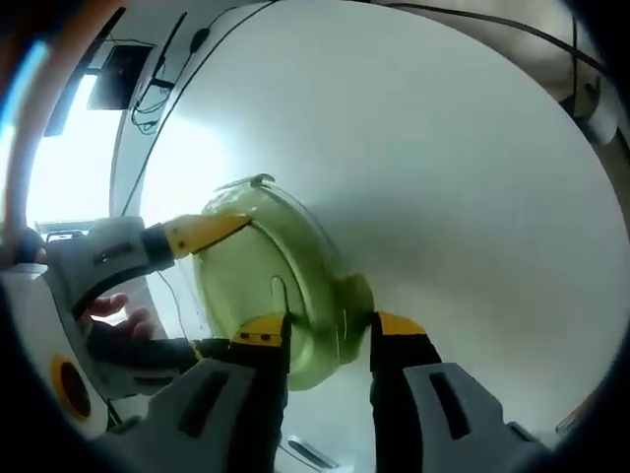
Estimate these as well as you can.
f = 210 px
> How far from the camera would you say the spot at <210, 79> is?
30 cm
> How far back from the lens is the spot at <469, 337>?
12 cm
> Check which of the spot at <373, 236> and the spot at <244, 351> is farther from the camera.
The spot at <373, 236>
